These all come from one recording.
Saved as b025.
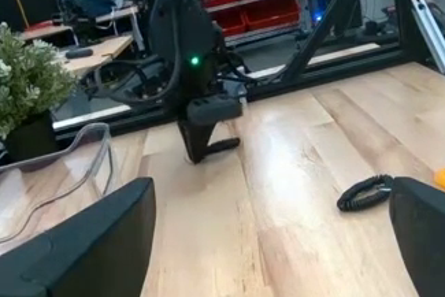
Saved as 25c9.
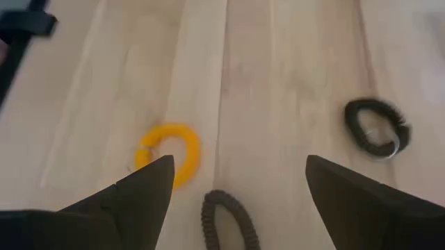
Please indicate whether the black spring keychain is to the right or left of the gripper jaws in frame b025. right
